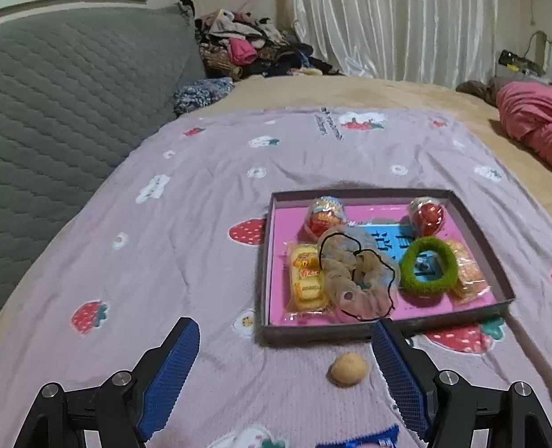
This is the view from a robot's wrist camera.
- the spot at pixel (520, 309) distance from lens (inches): 9.3
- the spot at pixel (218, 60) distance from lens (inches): 57.3
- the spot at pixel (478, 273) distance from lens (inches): 10.6
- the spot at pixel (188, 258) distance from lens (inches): 14.6
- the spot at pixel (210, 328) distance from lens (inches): 11.2
